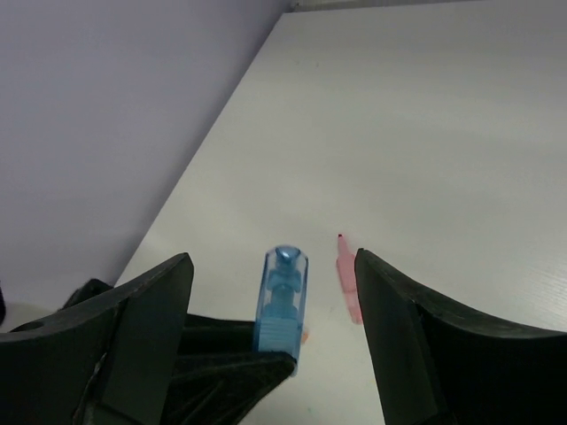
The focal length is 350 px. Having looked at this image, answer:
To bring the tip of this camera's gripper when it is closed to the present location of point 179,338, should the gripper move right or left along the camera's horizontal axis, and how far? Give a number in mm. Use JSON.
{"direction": "left", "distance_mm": 35}

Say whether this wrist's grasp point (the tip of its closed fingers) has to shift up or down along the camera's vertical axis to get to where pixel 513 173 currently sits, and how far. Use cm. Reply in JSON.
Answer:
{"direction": "up", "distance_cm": 6.6}

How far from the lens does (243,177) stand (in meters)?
0.616

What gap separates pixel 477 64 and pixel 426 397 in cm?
52.0

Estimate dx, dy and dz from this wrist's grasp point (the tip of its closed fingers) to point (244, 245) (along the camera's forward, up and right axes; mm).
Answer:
(400, -28, -59)

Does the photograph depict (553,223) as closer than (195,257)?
Yes

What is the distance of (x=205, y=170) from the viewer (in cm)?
67.9

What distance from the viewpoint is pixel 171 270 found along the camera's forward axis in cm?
12.4

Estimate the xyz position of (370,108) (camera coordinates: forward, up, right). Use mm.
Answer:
(535, 164, 131)

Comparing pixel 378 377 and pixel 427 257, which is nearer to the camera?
pixel 378 377

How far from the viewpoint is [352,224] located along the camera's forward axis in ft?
1.538

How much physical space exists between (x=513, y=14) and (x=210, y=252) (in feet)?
1.848

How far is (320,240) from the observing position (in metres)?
0.484

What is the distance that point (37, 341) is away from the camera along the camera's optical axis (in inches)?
2.37

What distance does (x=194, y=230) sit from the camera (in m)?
0.625

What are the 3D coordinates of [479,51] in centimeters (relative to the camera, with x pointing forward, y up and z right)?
(47.8, 22.6, 26.9)

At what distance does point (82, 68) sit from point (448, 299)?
2.141 ft

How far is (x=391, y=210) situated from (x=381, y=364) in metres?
0.355

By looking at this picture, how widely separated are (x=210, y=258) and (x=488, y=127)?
43.9 cm

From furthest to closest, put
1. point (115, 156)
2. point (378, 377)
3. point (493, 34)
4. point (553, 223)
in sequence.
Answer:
point (115, 156) → point (493, 34) → point (553, 223) → point (378, 377)

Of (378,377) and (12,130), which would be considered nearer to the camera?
(378,377)

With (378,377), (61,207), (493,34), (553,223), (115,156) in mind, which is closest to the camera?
(378,377)

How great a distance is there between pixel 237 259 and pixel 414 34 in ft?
1.491

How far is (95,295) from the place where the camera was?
0.615 feet

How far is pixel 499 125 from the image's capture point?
421 millimetres

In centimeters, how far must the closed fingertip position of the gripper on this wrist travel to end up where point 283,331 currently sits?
5.0

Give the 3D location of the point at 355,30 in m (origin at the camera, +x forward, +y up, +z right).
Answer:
(0.628, 0.334, 0.127)
